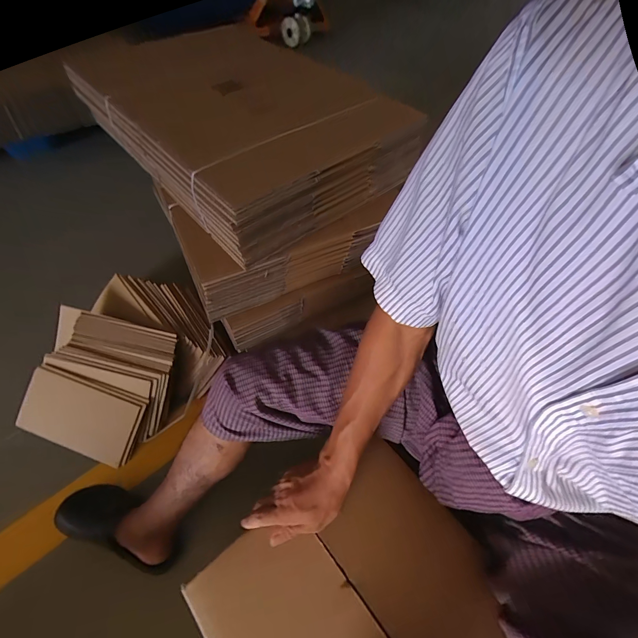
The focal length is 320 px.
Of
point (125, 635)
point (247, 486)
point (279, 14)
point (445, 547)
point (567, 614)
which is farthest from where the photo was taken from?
point (279, 14)

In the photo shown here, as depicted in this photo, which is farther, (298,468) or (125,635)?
(125,635)

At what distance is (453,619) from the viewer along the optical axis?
408 mm

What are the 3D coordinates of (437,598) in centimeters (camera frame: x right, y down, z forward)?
(16.0, 37.8, 42.7)

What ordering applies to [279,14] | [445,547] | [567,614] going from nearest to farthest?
[567,614], [445,547], [279,14]

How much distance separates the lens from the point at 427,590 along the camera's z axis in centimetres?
43.5

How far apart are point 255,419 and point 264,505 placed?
115mm

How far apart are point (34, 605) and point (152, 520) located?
0.201 m

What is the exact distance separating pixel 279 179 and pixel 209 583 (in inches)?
27.48

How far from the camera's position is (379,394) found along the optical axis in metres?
0.386

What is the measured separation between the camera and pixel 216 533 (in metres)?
0.661

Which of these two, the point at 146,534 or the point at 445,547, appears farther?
the point at 146,534

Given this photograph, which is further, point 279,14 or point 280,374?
point 279,14

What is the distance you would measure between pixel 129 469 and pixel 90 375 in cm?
23.4

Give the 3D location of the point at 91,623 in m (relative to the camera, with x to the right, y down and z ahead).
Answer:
(-0.372, 0.499, 0.516)

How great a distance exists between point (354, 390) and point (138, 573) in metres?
0.567

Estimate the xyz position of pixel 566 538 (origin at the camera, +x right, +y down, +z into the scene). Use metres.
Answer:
(0.268, 0.238, 0.341)

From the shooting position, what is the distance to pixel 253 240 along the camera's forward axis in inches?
20.40

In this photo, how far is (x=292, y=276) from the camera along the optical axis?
64.9 centimetres

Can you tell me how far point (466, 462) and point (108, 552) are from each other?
663 millimetres

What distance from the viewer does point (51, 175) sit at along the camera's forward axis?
4.100 feet

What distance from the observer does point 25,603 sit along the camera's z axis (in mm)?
508

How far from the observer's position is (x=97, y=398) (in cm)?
72.6
